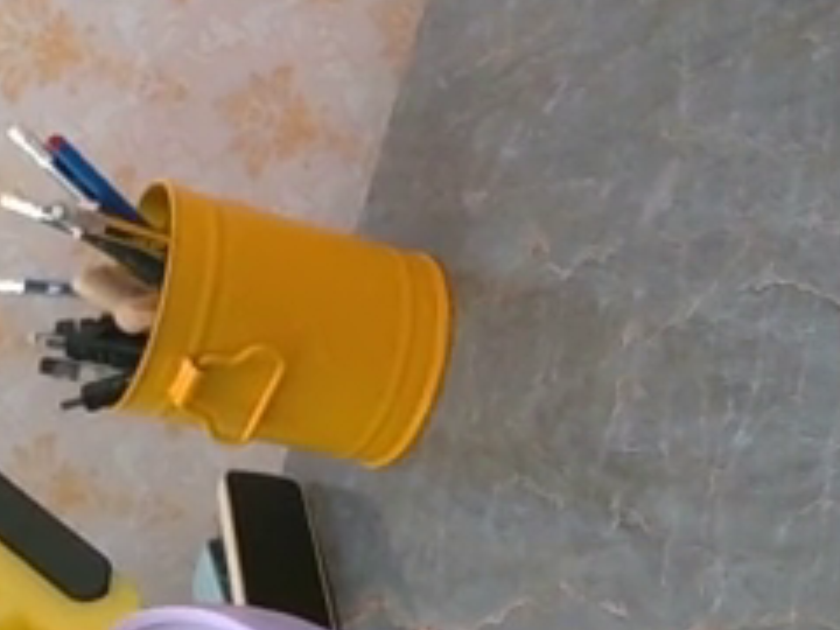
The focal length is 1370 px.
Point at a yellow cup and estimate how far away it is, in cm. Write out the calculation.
Location: (299, 334)
Opposite edges: (159, 302), (439, 380)
Size in pixels = √((439 - 159)² + (380 - 302)²) = 291 px
True size ≈ 11.4 cm
Depth = focal length · true size / size in pixels = 1370 · 11.4 / 291 = 53.7 cm
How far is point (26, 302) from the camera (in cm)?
67.1
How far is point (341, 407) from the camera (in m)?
0.53
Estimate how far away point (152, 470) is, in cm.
71.9
